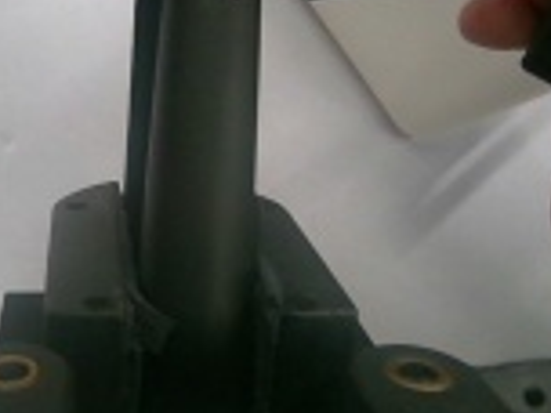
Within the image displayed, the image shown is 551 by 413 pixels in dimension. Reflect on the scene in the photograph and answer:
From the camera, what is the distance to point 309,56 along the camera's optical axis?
0.369 meters

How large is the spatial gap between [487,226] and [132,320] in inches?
13.38

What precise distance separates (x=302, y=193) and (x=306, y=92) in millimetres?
49

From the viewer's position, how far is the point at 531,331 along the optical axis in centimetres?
39.8

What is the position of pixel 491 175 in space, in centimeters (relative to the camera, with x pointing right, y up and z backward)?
(10.0, 1.4, -41.6)

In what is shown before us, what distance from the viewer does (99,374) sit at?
0.255 feet

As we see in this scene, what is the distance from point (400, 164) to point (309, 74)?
5.9 centimetres

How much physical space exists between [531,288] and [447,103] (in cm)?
10.6

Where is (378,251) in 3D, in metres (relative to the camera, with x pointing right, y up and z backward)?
(0.042, -0.020, -0.356)

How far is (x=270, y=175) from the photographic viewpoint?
33.3 cm

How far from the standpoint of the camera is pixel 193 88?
9.6cm

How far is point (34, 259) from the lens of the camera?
0.845ft

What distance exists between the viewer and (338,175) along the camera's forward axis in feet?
1.168

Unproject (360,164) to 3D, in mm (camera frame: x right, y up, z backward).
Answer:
(35, 18, -366)

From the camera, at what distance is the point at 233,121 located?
96 millimetres

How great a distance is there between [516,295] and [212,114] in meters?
0.330

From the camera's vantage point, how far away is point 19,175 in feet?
0.866

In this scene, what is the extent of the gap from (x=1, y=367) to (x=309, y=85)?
11.90 inches
